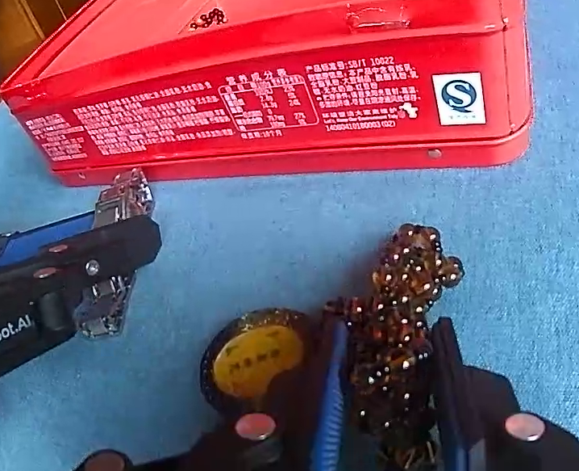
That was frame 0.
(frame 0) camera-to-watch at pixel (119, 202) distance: 19.5 cm
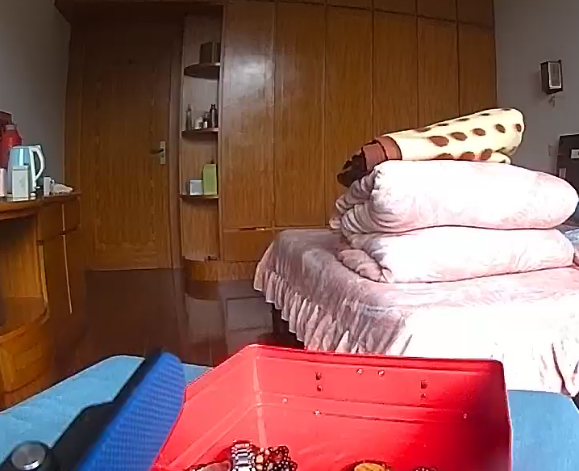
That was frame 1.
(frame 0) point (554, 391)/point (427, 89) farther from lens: Point (427, 89)
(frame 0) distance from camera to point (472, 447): 6.9 cm
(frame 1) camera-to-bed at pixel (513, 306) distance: 105.8 cm
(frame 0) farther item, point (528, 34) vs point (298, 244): Point (528, 34)
